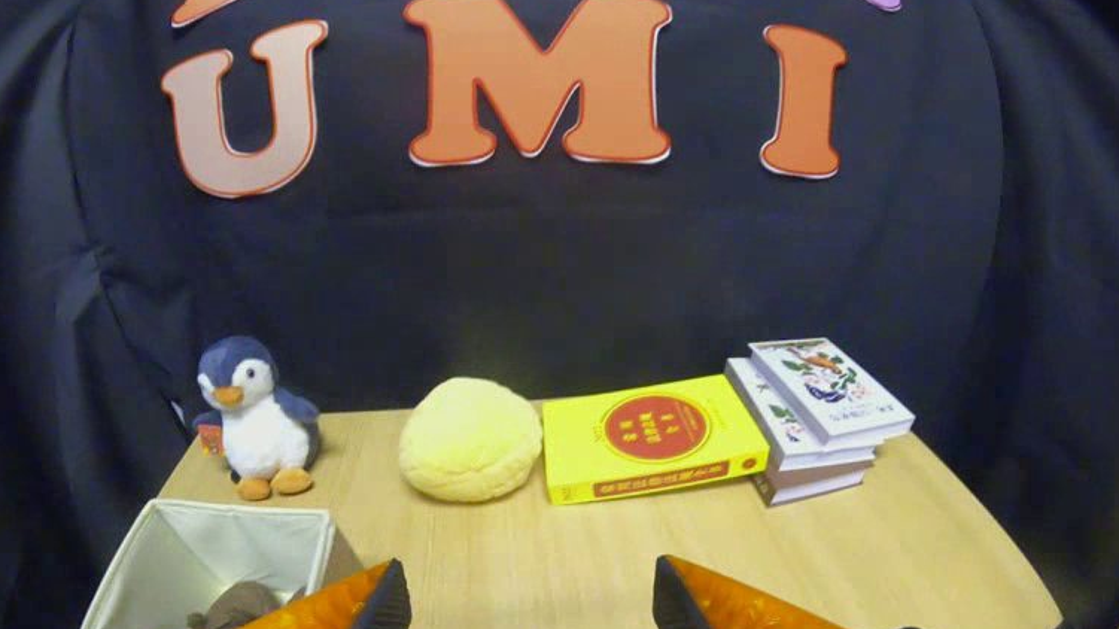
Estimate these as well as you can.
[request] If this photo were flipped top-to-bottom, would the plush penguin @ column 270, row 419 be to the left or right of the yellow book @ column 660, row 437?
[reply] Left
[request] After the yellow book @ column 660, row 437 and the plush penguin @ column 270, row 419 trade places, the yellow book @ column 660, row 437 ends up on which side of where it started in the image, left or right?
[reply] Left
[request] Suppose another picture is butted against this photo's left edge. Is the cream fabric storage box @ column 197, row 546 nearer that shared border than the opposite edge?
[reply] Yes
